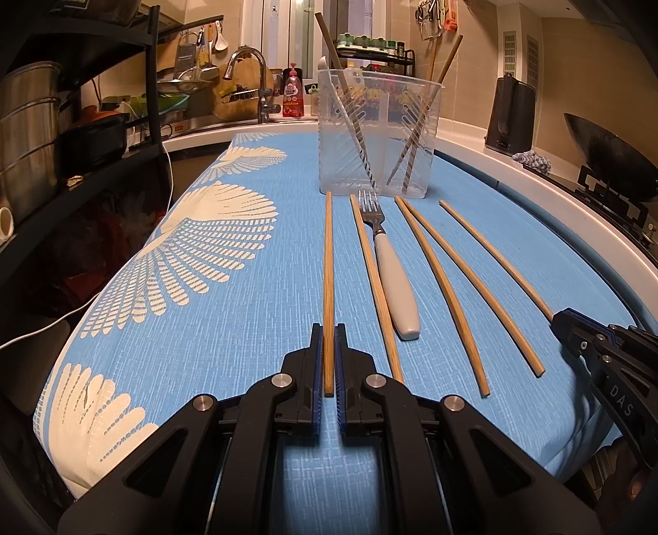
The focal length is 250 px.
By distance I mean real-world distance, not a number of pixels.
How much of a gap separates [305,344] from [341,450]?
6.0cm

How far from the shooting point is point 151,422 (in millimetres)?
80

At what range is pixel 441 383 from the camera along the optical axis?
106 millimetres

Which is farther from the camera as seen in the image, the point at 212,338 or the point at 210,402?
the point at 212,338

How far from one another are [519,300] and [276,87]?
4.326 feet

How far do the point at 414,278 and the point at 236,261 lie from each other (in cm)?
13.4

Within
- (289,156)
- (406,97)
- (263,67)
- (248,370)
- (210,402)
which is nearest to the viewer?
(210,402)

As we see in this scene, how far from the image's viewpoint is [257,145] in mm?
553

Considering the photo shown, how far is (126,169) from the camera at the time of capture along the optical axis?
0.447m

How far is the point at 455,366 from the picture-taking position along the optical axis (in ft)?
0.373

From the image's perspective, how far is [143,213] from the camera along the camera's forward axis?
0.680 meters

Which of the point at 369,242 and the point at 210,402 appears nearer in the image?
the point at 210,402

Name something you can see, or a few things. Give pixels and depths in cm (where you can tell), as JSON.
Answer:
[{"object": "white handle", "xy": [393, 280], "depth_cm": 15.8}, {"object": "clear plastic utensil holder", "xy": [378, 136]}, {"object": "blue patterned cloth", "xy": [206, 255], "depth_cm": 19.1}]

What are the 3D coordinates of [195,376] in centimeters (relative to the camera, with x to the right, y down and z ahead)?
(-6.8, 5.5, 10.7)

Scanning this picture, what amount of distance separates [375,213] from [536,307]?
0.593ft

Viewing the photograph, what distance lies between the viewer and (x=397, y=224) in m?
0.240

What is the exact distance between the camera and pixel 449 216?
0.267m

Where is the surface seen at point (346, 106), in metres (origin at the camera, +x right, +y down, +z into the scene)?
(0.018, -0.181, 0.242)
